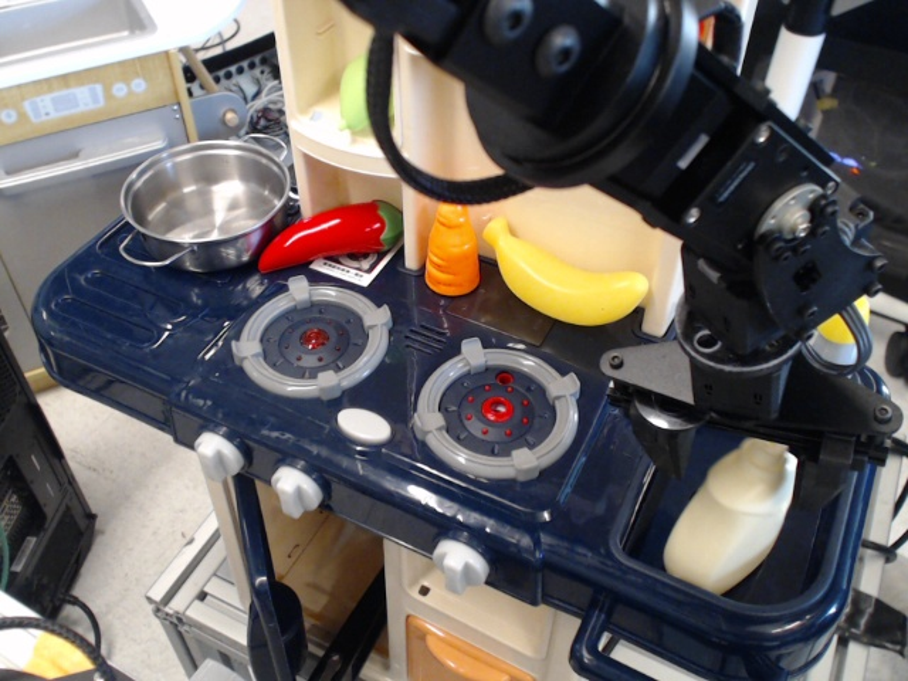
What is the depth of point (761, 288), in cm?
22.1
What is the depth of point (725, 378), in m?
0.283
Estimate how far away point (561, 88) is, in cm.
15.1
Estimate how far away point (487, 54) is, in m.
0.138
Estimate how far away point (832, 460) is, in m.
0.298
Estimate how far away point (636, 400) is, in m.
0.330
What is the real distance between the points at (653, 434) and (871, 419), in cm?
7.8
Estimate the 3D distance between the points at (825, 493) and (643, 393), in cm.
7.5
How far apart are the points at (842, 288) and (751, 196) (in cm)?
6.0
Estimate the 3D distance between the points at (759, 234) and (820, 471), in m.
0.131
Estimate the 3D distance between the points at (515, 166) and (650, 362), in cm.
16.8
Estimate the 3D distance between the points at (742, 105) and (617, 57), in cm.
5.2
